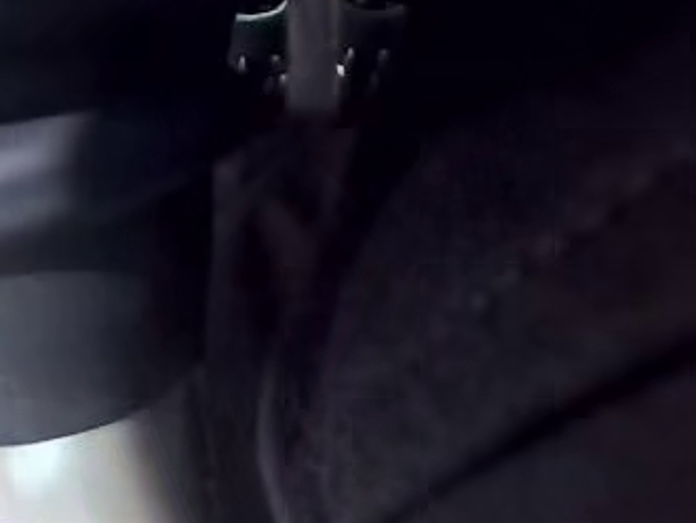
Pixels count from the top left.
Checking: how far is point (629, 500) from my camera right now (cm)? 7.5
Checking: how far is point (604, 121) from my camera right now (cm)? 7.3
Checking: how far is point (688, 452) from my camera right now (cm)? 7.2
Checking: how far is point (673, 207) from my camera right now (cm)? 7.3
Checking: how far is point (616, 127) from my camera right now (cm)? 7.3
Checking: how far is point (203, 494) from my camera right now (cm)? 6.5
